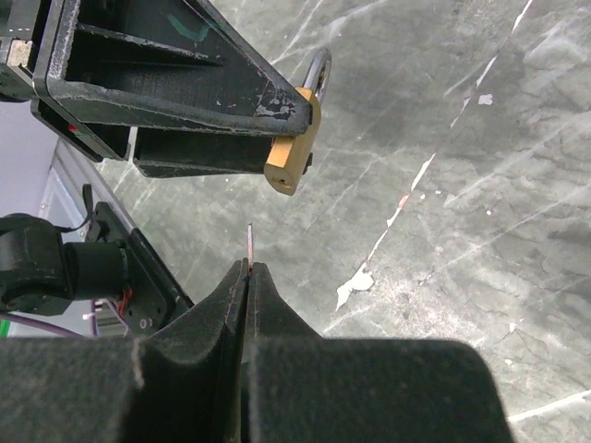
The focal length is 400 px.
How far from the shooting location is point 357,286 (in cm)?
26.3

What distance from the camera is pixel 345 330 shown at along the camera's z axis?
26.7 centimetres

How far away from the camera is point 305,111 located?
13.5cm

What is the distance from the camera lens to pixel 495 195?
0.21 metres

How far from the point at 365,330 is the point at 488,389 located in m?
0.23

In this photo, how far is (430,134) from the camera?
9.37 inches

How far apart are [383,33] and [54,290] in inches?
13.40

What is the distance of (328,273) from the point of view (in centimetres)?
27.8

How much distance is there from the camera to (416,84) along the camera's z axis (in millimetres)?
245

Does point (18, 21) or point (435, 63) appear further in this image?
point (435, 63)

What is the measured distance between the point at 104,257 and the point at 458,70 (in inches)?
14.17

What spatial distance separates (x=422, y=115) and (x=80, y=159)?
1.617ft

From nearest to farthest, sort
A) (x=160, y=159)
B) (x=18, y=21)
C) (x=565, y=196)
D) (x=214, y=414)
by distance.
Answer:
(x=214, y=414) → (x=18, y=21) → (x=160, y=159) → (x=565, y=196)

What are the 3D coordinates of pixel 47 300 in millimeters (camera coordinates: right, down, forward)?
(-223, 71, 343)

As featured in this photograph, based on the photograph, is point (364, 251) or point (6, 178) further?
point (6, 178)

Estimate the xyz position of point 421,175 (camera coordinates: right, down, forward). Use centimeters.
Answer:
(7.3, -2.7, 24.0)

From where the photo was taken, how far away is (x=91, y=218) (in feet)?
1.59
